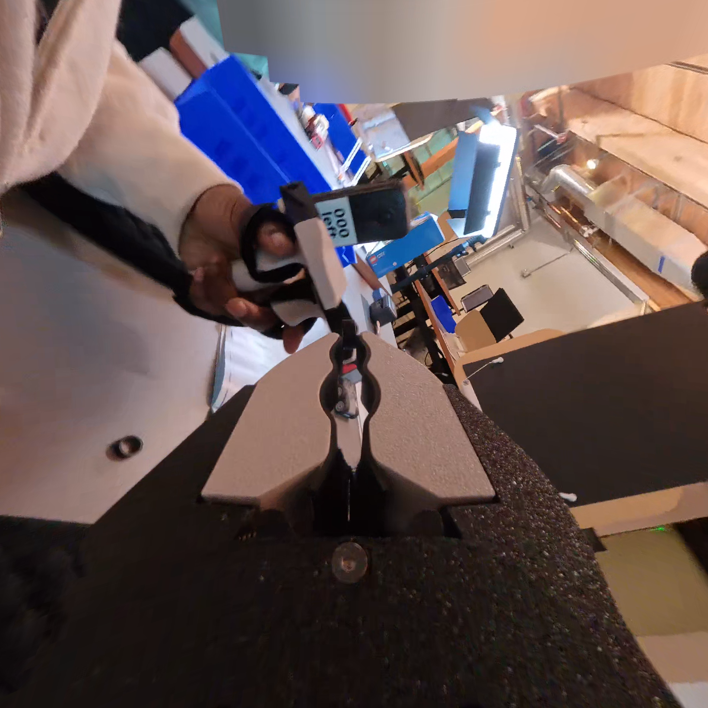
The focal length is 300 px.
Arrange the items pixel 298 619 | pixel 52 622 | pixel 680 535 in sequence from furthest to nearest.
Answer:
pixel 680 535 > pixel 52 622 > pixel 298 619

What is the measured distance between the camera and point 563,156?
457.3 centimetres

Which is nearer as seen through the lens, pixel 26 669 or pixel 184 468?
pixel 184 468

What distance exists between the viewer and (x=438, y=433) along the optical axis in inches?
3.10

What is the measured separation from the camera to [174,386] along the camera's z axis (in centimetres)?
24.8

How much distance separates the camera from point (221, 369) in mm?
292

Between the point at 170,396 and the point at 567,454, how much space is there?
1.859 feet

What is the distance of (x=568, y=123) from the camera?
3.87 meters

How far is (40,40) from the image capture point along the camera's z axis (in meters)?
0.13

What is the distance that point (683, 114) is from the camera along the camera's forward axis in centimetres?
288.9

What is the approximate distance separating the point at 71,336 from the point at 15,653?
0.17 meters

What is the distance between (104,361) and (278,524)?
0.23m

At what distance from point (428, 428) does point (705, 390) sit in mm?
675

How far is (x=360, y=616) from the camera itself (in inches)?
1.72

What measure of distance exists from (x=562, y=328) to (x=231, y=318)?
5419 millimetres

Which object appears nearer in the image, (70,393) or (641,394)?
(70,393)

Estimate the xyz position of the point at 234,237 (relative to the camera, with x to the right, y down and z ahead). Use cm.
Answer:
(-8.1, -7.9, 20.3)

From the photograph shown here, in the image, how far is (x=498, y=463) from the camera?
7.1 cm

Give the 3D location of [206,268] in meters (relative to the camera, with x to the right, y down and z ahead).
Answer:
(-0.107, -0.062, 0.218)

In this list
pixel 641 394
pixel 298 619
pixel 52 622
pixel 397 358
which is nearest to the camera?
pixel 298 619

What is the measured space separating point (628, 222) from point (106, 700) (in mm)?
4406

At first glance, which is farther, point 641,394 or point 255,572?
point 641,394

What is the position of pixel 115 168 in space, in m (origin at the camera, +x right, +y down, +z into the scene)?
(-0.161, -0.124, 0.202)
